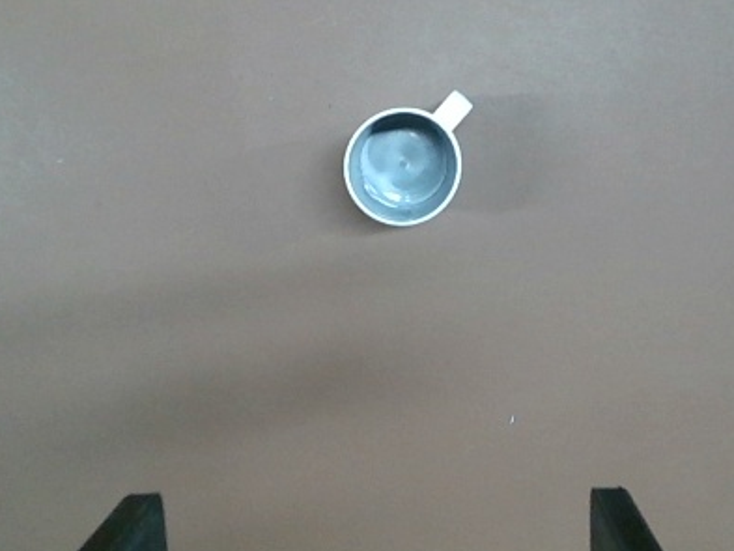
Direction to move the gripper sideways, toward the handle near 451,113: right.
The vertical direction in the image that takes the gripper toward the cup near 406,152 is up.
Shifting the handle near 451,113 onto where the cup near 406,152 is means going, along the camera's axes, 1.4 in to the left, 1.2 in down and 0.1 in forward.
